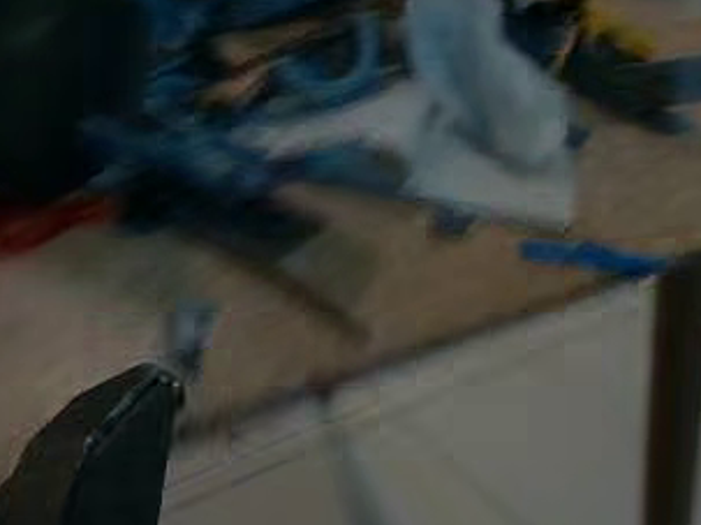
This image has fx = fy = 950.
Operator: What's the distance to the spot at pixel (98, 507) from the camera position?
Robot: roughly 86 mm
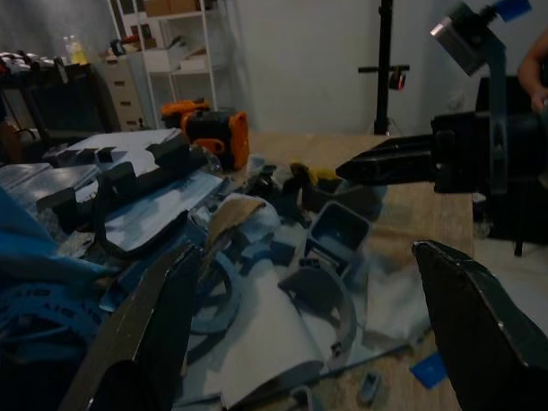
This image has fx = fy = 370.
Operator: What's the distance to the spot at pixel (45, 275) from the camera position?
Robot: roughly 229 mm
